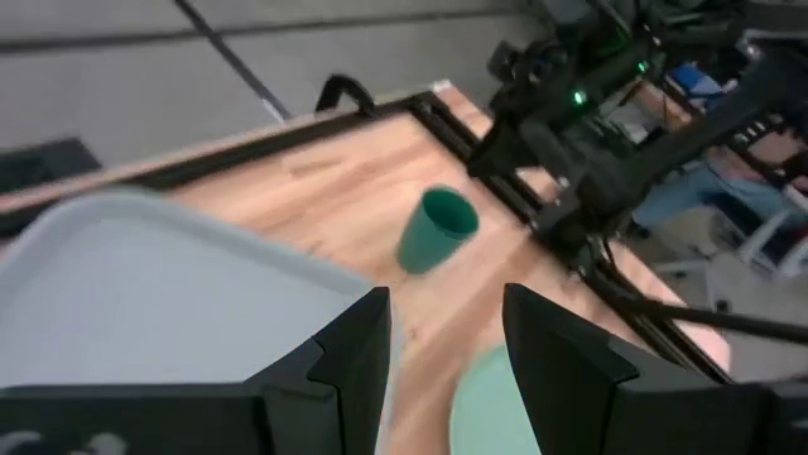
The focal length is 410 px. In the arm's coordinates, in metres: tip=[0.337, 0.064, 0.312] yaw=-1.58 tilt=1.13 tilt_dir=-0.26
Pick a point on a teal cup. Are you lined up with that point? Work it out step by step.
Teal cup: pixel (422, 235)
Spot straight below the gripper: below the picture
Offset right in the picture: about 0.126 m
Offset up in the picture: about 0.252 m
Picture right, in the arm's axes = (cos(yaw), sin(yaw)) = (cos(-1.58), sin(-1.58)) = (-0.009, -1.000)
Picture up, in the arm's axes = (-sin(yaw), cos(yaw)) = (1.000, -0.009)
Move = offset right * picture right + offset up * picture up = 0.126 * (-0.009, -1.000) + 0.252 * (1.000, -0.009) = (0.251, -0.128) m
Goal = tip + move = (0.337, 0.064) + (0.251, -0.128) = (0.588, -0.064) m
Length of the move = sqrt(0.251^2 + (-0.128)^2) = 0.282 m
Lined up (within 0.02 m)? 0.282 >= 0.02, so no
